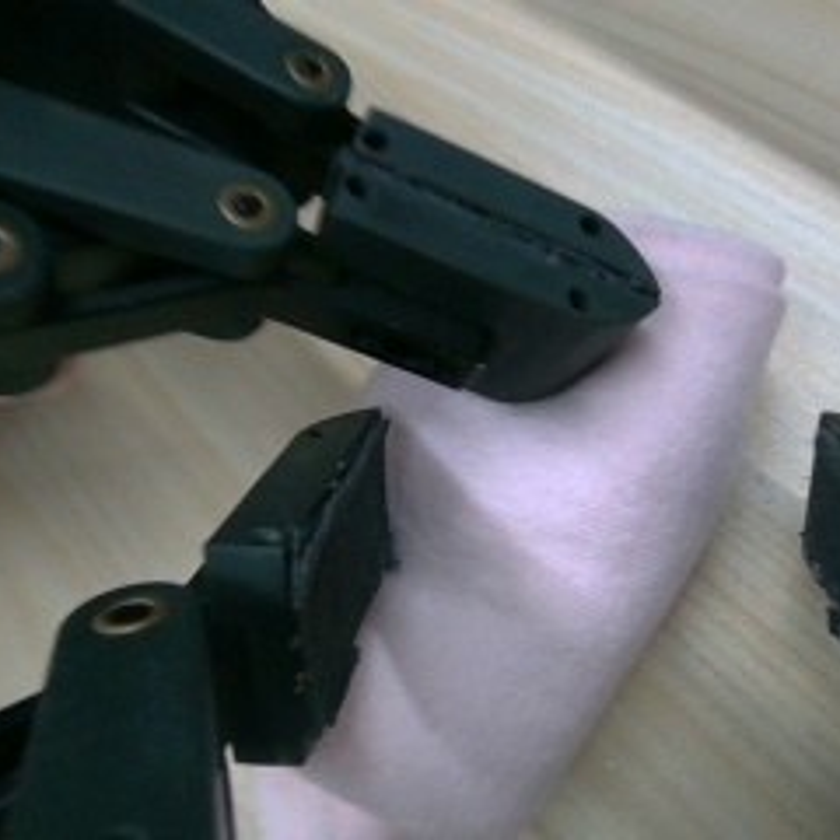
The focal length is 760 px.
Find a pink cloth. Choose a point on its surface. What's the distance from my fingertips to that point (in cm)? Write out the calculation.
Where the fingertips would meet: at (590, 463), depth ≈ 11.2 cm
Pink cloth: at (554, 495), depth ≈ 8.9 cm
Ahead = object depth − fingertip depth = 8.9 − 11.2 = -2.3 cm
Right of the fingertips ≈ -0.6 cm
Down from the fingertips ≈ 0.2 cm
Total distance = √(ahead² + right² + down²) = √((-2.3)² + (-0.6)² + 0.2²) = 2.4 cm
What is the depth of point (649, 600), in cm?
8.7
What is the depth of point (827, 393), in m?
0.119
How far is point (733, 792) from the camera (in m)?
0.103
